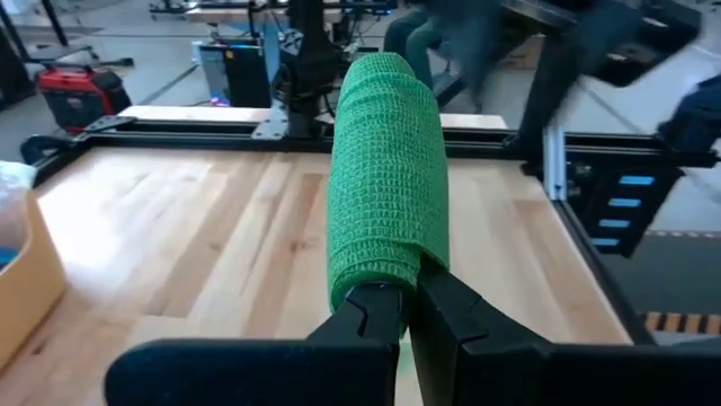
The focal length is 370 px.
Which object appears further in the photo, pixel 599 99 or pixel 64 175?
pixel 599 99

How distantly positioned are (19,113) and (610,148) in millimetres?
3832

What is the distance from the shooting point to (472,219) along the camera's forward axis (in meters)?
0.46

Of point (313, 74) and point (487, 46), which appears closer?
point (487, 46)

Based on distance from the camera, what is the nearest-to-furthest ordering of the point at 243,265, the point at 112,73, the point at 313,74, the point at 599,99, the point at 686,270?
the point at 243,265
the point at 313,74
the point at 686,270
the point at 112,73
the point at 599,99

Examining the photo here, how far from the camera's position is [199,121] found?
2.165ft

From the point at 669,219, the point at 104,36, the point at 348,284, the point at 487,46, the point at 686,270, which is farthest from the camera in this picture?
the point at 104,36

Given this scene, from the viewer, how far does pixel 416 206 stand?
3.74 inches

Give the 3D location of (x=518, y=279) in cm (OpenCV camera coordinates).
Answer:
(16.5, 7.7, 38.5)

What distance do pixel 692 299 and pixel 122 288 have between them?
168.9 centimetres

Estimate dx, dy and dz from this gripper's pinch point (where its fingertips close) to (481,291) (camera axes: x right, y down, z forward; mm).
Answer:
(111, 68, 262)

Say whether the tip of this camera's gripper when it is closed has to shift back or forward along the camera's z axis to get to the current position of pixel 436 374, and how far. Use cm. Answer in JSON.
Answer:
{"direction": "back", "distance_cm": 4.0}

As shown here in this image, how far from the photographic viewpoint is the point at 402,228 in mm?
91

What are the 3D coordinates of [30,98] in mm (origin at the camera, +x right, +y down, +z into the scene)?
(-2790, -901, 3037)

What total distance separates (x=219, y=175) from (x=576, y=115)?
111.08 inches

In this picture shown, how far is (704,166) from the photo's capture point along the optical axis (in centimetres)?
56.2

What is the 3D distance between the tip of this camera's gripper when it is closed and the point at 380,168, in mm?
32

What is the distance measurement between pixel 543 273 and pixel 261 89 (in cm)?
223.0

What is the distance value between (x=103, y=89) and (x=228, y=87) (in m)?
0.75

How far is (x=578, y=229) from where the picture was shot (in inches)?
17.50

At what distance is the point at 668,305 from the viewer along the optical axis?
1.25m

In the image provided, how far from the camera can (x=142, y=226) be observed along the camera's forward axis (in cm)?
45.7

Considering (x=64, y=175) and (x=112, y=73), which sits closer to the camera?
(x=64, y=175)

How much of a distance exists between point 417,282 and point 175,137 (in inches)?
25.27

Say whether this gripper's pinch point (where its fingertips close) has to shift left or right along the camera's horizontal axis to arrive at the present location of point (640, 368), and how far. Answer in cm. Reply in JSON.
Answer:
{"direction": "right", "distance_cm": 1.6}

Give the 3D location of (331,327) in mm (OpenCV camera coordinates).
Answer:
(-5, 21, 63)

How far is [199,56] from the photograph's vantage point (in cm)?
234.4
